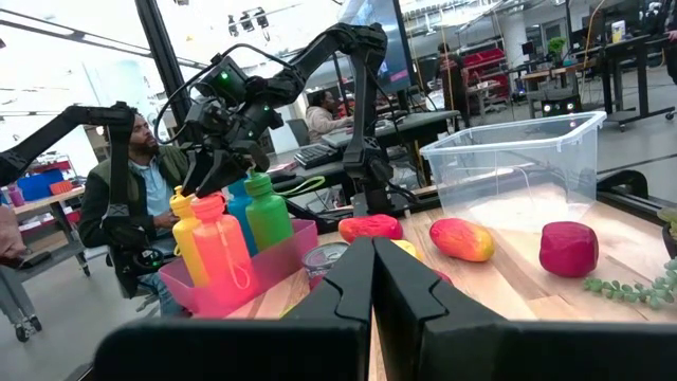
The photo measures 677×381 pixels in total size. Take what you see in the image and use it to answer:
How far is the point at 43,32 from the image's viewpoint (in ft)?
11.129

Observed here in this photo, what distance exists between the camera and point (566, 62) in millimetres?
4706

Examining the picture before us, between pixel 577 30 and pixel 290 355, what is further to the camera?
pixel 577 30

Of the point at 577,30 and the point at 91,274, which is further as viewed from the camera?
the point at 577,30

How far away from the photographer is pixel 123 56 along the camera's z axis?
12.518ft

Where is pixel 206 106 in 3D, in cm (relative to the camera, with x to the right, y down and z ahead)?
(-19.7, -12.9, 51.3)

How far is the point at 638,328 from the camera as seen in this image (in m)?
0.035

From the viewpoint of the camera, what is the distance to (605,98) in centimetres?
442.1

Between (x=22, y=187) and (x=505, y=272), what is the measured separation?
4.527 m

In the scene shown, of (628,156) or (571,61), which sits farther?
(571,61)

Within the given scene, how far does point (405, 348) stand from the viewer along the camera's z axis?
2.76 inches

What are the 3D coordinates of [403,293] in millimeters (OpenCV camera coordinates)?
(13, 21, 70)

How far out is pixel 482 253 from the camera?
472mm

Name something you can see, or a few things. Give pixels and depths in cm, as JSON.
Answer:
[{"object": "pink bin", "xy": [277, 271], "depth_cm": 60.0}]

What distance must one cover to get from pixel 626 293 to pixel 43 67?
15.352ft

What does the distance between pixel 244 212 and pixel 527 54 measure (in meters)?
5.647

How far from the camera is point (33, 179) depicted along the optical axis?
11.411 ft

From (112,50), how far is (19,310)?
106.46 inches
